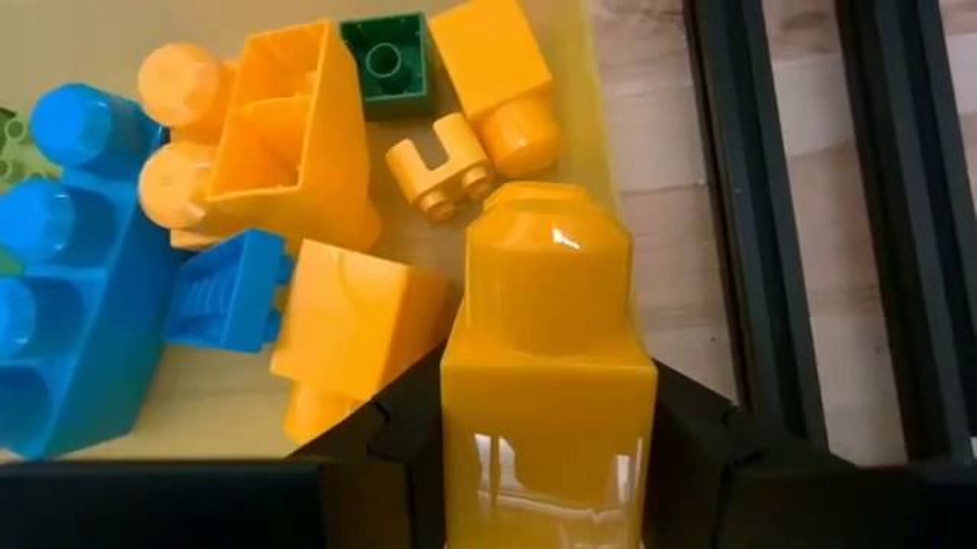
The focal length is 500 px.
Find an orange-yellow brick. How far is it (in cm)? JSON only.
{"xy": [545, 343], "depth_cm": 7.5}
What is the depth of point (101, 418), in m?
0.18
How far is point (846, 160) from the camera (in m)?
0.18
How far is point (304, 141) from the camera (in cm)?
13.8
